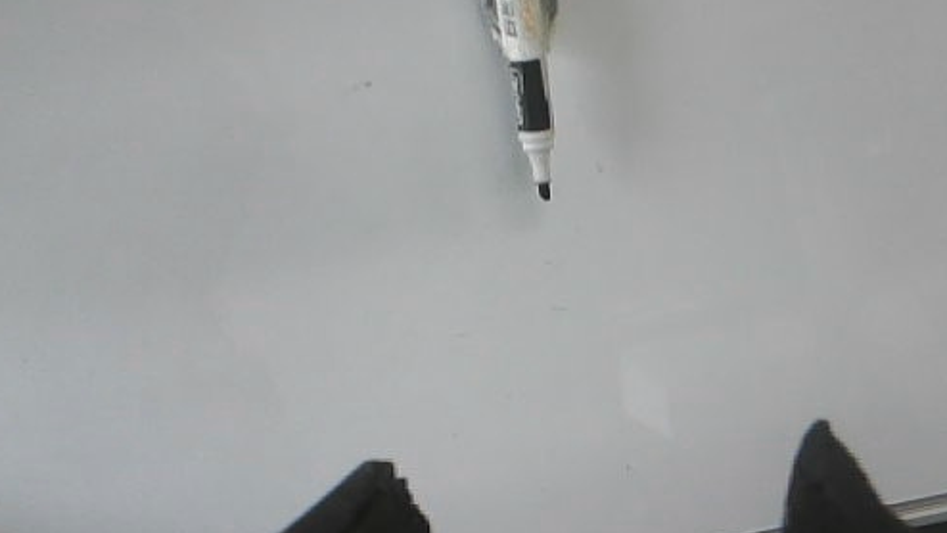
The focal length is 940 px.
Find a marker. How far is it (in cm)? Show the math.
Location: (522, 16)
Edge pixels: (500, 49), (546, 44)
Size in pixels = sqrt((546 - 500)**2 + (49 - 44)**2) = 46 px
Real size ~ 1.8 cm
Distance = focal length * real size / size in pixels = 940 * 1.8 / 46 = 36.8 cm
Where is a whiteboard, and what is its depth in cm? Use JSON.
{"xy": [884, 163], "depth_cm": 42.6}
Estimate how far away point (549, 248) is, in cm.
42.3
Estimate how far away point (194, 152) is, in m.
0.384
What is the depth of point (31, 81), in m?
0.365
